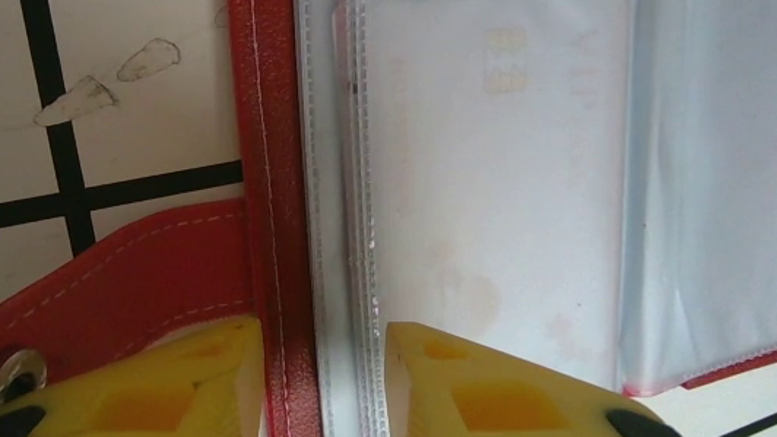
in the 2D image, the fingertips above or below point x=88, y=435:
Above.
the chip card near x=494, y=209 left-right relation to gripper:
Right.
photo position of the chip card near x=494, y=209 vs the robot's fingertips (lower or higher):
Higher.
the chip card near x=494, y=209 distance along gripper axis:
2.4 cm.
